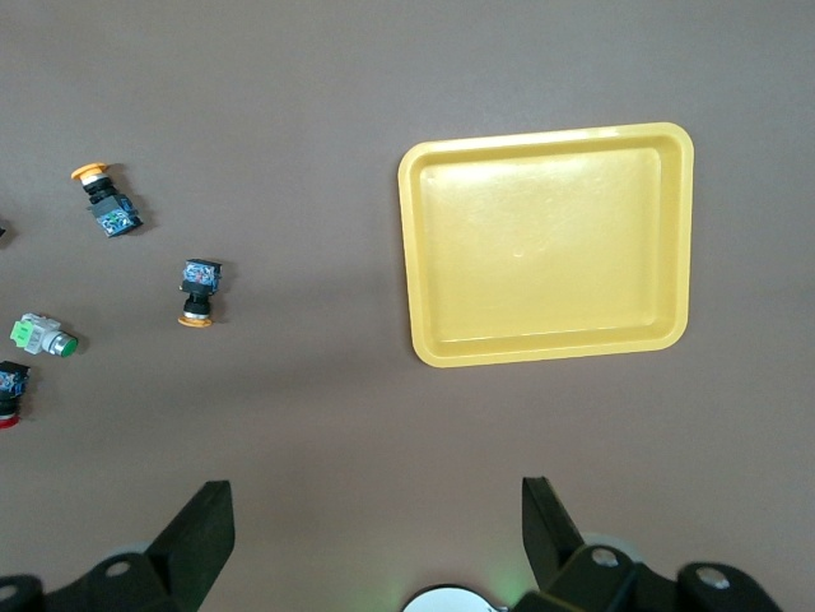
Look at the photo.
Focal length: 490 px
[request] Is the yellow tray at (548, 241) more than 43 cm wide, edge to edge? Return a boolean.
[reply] False
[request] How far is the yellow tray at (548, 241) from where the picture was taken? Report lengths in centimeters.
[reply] 59.4 cm.
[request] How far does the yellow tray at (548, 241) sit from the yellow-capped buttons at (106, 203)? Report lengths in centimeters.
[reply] 51.4 cm.
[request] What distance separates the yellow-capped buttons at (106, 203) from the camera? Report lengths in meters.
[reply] 0.555 m.
